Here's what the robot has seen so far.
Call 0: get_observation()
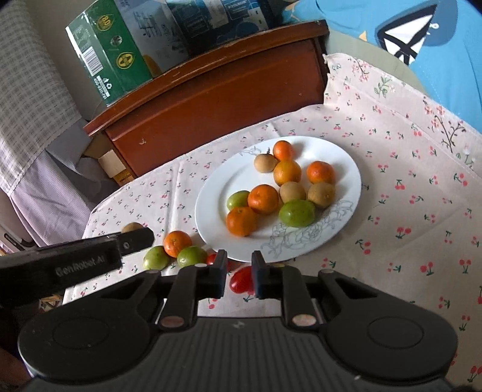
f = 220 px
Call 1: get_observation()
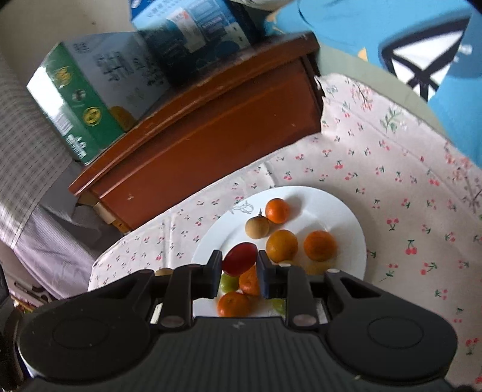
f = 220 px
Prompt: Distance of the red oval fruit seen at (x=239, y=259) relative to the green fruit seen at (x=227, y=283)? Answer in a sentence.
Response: The real-world distance between the green fruit seen at (x=227, y=283) and the red oval fruit seen at (x=239, y=259) is approximately 9.5cm.

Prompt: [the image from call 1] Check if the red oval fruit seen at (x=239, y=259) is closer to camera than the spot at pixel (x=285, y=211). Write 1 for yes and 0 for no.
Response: 1

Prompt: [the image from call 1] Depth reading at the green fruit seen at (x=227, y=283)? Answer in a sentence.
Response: The green fruit seen at (x=227, y=283) appears at a camera distance of 22.0cm.

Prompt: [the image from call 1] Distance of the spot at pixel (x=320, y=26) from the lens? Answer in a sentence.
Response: Judging by eye, the spot at pixel (x=320, y=26) is 20.4cm from the camera.

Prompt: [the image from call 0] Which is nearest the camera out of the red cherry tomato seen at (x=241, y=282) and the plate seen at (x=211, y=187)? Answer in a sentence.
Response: Measured from the camera, the closer of the red cherry tomato seen at (x=241, y=282) and the plate seen at (x=211, y=187) is the red cherry tomato.

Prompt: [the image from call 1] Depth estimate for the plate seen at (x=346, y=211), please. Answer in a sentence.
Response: From the lens, the plate seen at (x=346, y=211) is about 21.8cm away.

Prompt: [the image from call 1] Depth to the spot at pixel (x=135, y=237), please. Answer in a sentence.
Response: The image puts the spot at pixel (x=135, y=237) at a depth of 41.3cm.

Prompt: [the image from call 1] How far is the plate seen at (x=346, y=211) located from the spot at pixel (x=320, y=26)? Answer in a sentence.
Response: The actual distance between the plate seen at (x=346, y=211) and the spot at pixel (x=320, y=26) is close to 23.2cm.

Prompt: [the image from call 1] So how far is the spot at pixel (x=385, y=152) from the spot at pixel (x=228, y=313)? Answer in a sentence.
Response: A string stretched from the spot at pixel (x=385, y=152) to the spot at pixel (x=228, y=313) would measure 24.6cm.

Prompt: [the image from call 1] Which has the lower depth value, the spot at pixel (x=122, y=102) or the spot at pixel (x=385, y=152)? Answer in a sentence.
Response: Comparing how far the spot at pixel (x=122, y=102) and the spot at pixel (x=385, y=152) are from the camera, the nearer is the spot at pixel (x=385, y=152).

